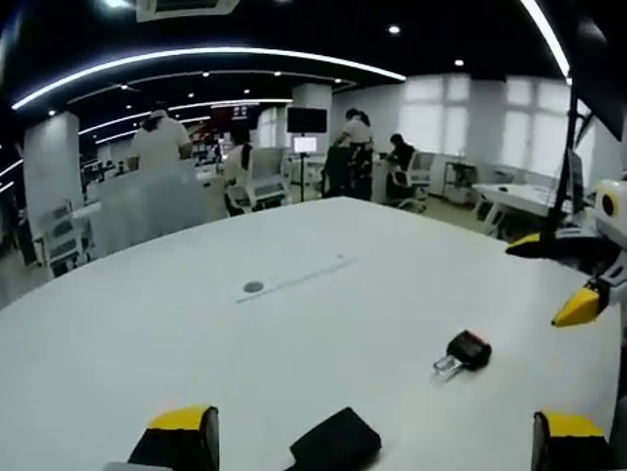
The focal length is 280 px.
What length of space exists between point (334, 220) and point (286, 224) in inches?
6.40

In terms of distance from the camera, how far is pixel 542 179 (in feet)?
10.919

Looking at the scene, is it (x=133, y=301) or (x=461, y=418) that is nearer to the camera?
(x=461, y=418)

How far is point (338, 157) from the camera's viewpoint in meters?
3.409

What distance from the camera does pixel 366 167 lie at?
361.0cm

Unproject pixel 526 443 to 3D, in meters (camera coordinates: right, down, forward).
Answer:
(0.213, 0.215, 0.172)

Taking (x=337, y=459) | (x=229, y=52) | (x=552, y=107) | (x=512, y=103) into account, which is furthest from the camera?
(x=229, y=52)

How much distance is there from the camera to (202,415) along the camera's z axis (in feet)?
0.267

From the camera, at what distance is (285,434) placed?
0.242 meters

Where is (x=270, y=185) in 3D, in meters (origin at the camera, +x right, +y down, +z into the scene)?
(-0.500, -0.576, 3.208)

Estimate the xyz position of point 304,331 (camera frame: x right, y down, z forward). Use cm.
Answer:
(-1.7, 14.1, 40.7)

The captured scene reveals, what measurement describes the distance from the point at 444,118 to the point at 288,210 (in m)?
4.756

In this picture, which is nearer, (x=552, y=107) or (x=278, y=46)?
(x=552, y=107)

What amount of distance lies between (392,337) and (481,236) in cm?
59.4

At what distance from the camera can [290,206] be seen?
1.164 m

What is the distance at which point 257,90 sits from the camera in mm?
6267

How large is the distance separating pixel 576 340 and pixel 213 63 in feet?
19.553

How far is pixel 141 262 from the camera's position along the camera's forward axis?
0.709m

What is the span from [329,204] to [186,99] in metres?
6.288

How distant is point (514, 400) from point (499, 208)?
7.857 ft

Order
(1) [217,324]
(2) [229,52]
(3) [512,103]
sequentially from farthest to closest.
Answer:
1. (2) [229,52]
2. (3) [512,103]
3. (1) [217,324]

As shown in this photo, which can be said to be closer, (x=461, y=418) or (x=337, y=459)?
(x=337, y=459)

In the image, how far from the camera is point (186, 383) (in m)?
0.313
